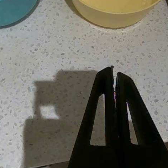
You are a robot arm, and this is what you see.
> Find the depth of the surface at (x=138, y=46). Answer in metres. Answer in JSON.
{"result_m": 0.283}
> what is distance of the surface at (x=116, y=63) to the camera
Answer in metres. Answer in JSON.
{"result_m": 0.275}
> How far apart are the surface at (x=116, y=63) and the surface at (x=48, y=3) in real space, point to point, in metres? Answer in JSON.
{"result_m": 0.119}
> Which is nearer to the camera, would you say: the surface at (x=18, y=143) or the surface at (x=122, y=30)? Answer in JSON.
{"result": "surface at (x=18, y=143)"}
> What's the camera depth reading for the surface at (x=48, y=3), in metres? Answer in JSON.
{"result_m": 0.300}
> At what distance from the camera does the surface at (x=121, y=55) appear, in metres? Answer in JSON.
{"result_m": 0.279}
